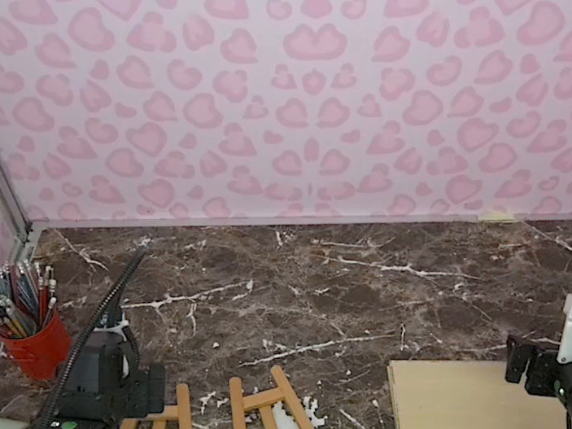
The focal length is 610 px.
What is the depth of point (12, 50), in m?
0.990
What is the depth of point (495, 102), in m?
1.072
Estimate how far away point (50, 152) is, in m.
1.148
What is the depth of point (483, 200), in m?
1.247
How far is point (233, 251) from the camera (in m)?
1.198
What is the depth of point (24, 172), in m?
1.179
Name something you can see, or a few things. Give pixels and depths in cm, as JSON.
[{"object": "coloured pencils bundle", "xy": [18, 299], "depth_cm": 97.1}]
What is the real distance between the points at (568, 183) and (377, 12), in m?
0.549
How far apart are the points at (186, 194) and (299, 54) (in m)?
0.369
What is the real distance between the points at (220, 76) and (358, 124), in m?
0.261
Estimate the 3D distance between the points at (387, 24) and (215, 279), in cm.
53.5
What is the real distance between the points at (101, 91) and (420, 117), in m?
0.563
